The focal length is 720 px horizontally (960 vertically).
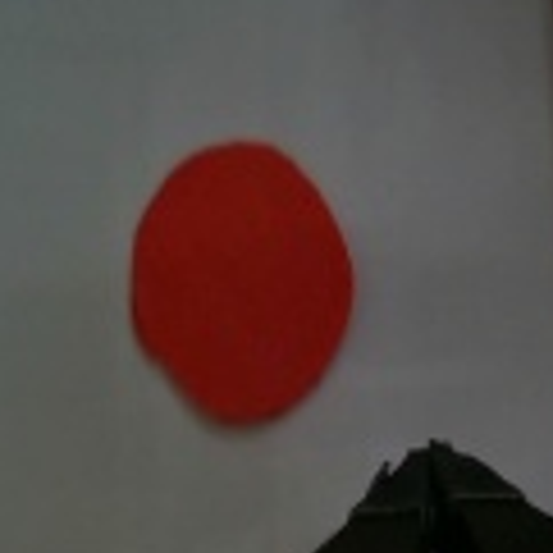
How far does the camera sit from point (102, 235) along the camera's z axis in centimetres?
30.8

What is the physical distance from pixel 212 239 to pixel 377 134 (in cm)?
7.6

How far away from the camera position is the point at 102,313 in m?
0.30

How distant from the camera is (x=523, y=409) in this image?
0.906 feet

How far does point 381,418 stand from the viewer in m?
0.28

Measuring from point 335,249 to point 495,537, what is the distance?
7.91 inches

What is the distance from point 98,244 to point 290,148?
0.273 ft

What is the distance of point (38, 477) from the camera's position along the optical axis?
291mm

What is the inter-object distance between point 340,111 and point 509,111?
7.2cm

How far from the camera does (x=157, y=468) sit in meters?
0.29

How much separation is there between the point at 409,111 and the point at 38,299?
0.532 ft

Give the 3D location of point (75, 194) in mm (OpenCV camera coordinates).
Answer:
(-80, -24, 312)

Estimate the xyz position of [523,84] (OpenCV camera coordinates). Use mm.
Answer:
(106, -62, 305)

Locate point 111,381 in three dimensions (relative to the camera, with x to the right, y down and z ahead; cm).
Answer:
(-6.4, 3.2, 29.5)

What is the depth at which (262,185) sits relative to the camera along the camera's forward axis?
0.989 feet

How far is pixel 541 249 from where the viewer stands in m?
0.29

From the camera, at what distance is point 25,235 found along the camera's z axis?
311mm

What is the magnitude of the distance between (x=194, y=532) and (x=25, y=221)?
118mm
